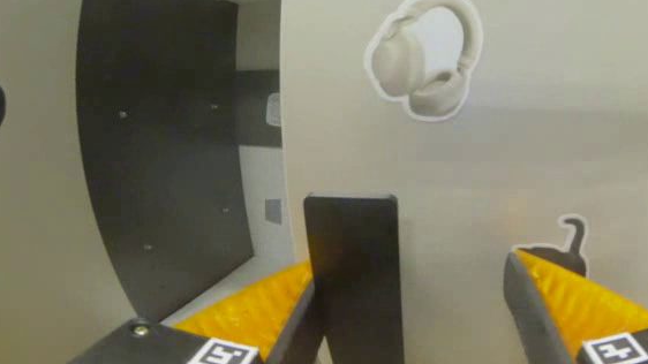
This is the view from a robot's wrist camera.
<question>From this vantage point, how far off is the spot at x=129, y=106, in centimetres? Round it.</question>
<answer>33 cm</answer>
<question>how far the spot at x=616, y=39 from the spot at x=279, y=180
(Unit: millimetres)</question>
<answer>470 mm</answer>
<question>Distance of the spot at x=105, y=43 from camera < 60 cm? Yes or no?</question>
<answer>yes</answer>
